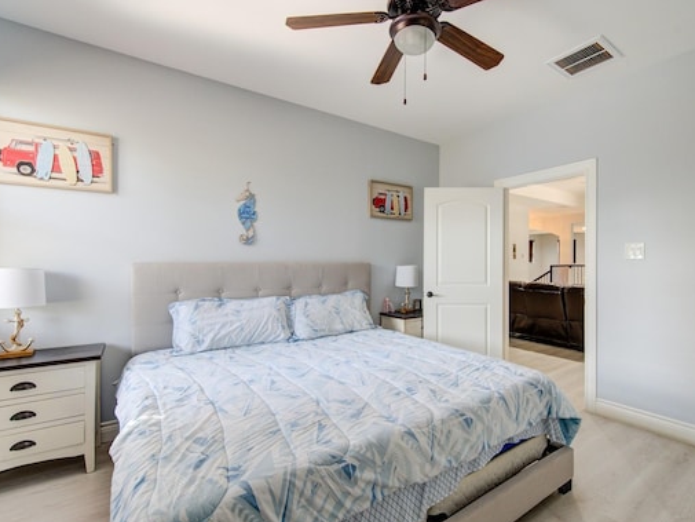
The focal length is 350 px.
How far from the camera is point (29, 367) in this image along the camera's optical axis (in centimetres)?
209

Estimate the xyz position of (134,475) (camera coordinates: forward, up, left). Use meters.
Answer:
(1.07, -0.61, 0.60)

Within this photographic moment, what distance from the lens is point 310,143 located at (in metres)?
3.38

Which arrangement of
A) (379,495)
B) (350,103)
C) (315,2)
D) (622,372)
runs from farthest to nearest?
(350,103)
(622,372)
(315,2)
(379,495)

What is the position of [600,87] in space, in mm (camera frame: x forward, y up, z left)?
(2685, 1450, -2124)

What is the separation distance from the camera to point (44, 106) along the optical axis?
2461mm

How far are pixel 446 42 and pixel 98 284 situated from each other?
2676 mm

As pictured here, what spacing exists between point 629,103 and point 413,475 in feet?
10.2

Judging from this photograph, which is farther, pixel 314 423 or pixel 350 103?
pixel 350 103

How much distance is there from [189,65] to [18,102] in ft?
3.43

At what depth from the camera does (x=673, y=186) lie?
2.29 metres

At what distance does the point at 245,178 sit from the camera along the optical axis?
10.1 ft

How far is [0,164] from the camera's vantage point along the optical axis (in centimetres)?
235

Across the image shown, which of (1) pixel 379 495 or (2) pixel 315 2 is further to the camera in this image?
(2) pixel 315 2

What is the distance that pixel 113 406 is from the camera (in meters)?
2.60

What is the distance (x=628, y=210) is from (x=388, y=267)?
2.26 m

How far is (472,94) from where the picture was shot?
298cm

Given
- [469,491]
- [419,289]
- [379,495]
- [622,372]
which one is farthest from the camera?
[419,289]

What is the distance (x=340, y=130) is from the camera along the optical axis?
356cm

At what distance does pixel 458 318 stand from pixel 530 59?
2.38 meters

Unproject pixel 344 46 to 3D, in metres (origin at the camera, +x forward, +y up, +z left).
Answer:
(2.39, 1.47, 0.00)

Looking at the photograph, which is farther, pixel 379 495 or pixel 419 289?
pixel 419 289

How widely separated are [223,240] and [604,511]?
9.90ft
